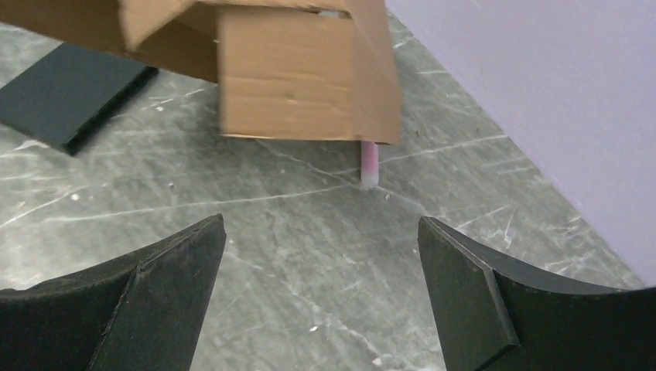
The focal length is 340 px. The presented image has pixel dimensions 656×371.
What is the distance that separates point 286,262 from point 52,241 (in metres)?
0.235

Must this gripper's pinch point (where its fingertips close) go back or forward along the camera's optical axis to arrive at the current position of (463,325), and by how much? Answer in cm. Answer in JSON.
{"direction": "back", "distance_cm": 5.1}

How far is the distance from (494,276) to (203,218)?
350 millimetres

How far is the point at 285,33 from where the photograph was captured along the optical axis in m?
0.147

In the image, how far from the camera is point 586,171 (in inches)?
18.76

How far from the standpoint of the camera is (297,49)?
0.490 ft

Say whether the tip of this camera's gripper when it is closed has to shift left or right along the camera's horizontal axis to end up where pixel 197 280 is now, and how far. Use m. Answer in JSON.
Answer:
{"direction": "left", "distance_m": 0.043}

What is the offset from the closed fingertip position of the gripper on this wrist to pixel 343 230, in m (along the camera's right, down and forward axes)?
(0.017, 0.038, 0.258)

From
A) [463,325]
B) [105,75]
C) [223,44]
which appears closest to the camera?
[463,325]

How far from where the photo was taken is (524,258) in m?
0.445

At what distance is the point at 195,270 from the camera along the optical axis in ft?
0.388

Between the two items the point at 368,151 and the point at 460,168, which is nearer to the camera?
the point at 368,151

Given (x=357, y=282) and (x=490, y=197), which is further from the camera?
(x=490, y=197)

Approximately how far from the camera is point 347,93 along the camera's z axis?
158 millimetres

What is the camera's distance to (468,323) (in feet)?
0.311

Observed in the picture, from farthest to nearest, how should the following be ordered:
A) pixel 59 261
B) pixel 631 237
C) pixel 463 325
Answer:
pixel 631 237, pixel 59 261, pixel 463 325

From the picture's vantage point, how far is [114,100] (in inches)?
16.11

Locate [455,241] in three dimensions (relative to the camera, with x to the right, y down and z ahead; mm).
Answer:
(39, 19, 109)

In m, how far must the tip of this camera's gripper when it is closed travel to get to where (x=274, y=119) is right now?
0.052

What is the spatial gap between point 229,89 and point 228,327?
27.0 cm

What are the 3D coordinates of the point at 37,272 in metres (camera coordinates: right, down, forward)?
(-0.284, 0.085, 0.318)

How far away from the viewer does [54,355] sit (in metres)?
0.061

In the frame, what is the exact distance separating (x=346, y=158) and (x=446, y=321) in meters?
0.353

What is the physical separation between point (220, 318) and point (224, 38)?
0.930 feet

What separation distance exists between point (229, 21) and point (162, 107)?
340 millimetres

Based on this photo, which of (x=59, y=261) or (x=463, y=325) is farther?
(x=59, y=261)

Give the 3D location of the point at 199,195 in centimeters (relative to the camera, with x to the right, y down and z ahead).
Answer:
(-15.6, 1.4, 38.7)
